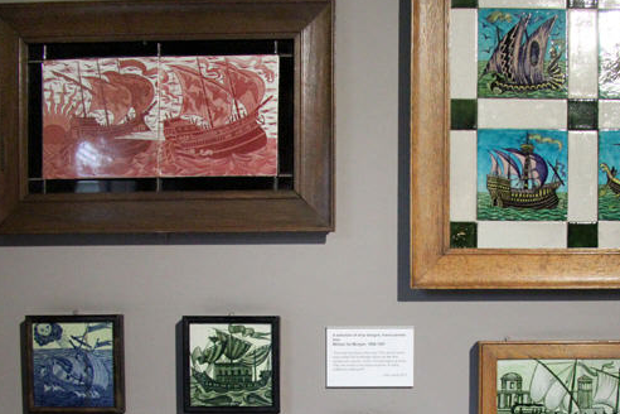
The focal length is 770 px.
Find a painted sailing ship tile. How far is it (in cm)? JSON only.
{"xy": [581, 400], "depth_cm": 133.6}
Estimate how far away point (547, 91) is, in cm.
131.1
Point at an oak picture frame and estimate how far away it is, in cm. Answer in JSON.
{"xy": [586, 413], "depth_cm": 133.9}
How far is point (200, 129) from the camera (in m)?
1.32
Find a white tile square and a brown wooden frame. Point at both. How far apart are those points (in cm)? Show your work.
White tile square: at (464, 176), depth ≈ 131.1 cm
Brown wooden frame: at (579, 352), depth ≈ 132.8 cm
Gap across the image ≈ 36.2 cm
Depth gap = 132.8 − 131.1 = 1.7 cm
Distance = √(gap across the image² + depth gap²) = √(36.2² + 1.7²) = 36.2 cm
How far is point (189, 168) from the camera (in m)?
1.32
